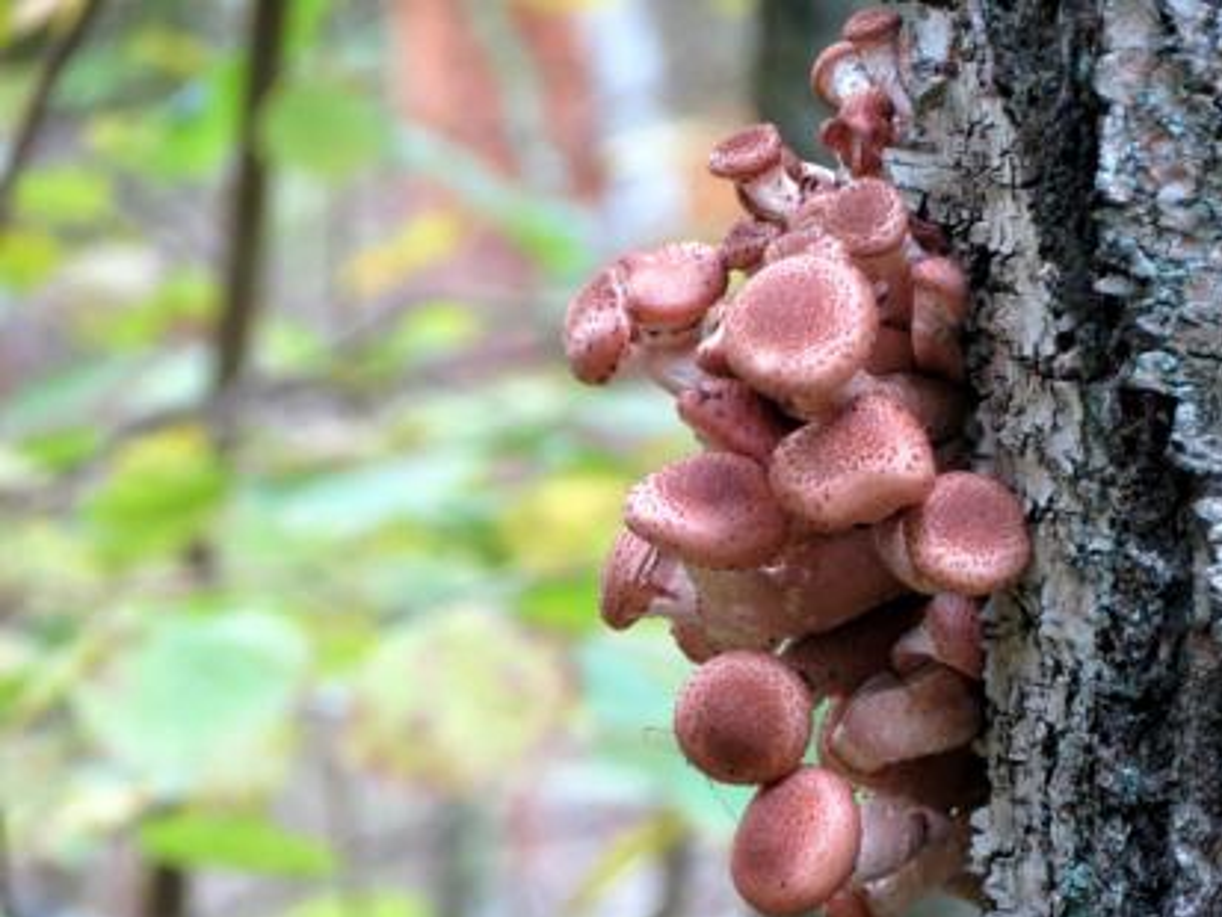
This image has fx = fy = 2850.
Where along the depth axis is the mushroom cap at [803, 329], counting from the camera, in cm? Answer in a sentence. From where the picture was taken, the mushroom cap at [803, 329] is about 56.1 cm away.
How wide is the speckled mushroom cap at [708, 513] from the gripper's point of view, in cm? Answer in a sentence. In reality, the speckled mushroom cap at [708, 513] is 3.3 cm wide.
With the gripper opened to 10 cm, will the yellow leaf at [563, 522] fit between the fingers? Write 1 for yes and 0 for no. 1
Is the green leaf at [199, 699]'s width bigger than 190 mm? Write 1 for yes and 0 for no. 0
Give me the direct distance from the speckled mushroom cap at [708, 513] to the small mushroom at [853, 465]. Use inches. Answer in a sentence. Measured point to point, the speckled mushroom cap at [708, 513] and the small mushroom at [853, 465] are 1.6 in apart.
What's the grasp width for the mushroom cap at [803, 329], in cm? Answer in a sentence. The mushroom cap at [803, 329] has a width of 3.1 cm.
